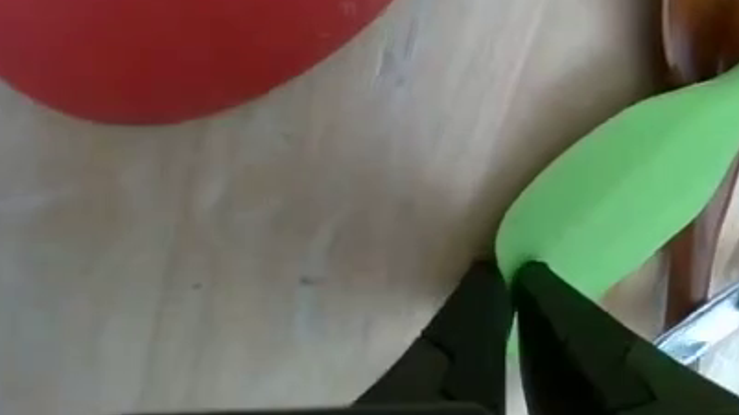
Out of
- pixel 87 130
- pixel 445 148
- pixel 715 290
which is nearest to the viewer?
pixel 87 130

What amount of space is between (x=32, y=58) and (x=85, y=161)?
0.044 feet

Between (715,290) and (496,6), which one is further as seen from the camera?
(715,290)

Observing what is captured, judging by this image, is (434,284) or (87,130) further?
(434,284)

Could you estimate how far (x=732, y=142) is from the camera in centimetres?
11.4

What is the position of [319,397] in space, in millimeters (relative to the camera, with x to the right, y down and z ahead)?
(-9, 35, 113)

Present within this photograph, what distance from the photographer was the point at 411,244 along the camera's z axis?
10.5 cm

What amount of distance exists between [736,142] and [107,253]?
116 mm

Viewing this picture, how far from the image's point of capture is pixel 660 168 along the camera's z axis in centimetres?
11.0

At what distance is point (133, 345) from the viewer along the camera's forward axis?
0.093 metres

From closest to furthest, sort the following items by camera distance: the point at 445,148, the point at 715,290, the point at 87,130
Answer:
the point at 87,130
the point at 445,148
the point at 715,290

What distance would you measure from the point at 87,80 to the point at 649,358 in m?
0.072

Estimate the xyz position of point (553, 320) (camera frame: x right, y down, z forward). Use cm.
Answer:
(2.5, 1.5, 7.8)

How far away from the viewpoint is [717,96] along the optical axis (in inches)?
4.19

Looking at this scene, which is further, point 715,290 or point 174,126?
point 715,290

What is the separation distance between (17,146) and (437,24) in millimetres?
56

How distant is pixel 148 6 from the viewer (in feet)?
0.233

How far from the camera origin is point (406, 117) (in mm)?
93

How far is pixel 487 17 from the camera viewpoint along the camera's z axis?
0.090 m

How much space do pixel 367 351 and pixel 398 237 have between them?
2.4 cm

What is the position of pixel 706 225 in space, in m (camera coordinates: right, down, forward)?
(0.080, 0.005, 0.133)

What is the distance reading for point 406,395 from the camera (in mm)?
62

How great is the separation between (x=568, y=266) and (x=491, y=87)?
41 mm
